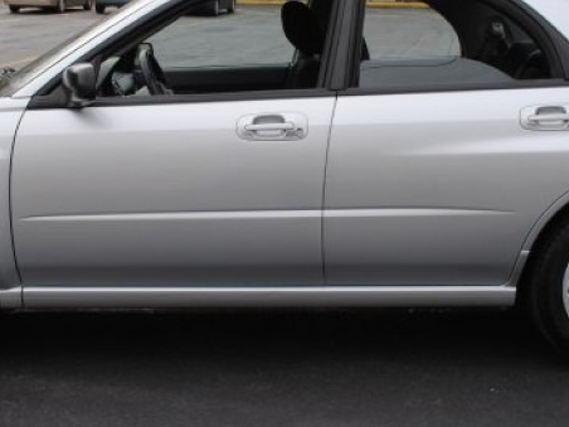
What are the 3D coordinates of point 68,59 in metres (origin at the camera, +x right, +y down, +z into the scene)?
(-0.88, -0.63, 4.16)

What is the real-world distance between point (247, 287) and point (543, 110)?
54.4 inches

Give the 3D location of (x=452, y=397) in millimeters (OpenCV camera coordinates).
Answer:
(656, 716, 4098)

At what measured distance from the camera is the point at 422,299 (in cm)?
424

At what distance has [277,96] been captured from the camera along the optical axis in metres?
4.12

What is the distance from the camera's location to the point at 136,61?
4.78 metres

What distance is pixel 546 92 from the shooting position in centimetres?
417

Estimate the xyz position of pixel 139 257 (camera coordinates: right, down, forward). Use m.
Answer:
(-0.58, 0.17, 4.10)

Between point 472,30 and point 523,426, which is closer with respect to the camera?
point 523,426

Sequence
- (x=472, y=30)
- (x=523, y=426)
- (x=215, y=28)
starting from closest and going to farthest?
(x=523, y=426) < (x=472, y=30) < (x=215, y=28)

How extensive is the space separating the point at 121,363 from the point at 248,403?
69 cm

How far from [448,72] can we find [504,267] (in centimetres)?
83

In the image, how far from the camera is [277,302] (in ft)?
13.8

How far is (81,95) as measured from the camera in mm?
4016

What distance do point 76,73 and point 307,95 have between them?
36.2 inches

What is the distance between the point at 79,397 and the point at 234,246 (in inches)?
33.1

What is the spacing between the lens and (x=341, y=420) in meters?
3.88

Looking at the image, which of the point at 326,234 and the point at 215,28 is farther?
the point at 215,28

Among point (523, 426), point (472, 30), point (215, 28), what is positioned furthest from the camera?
point (215, 28)

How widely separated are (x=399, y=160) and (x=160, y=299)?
1107 millimetres

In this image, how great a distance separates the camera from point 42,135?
4.04 m

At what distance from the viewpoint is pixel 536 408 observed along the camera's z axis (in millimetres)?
4004
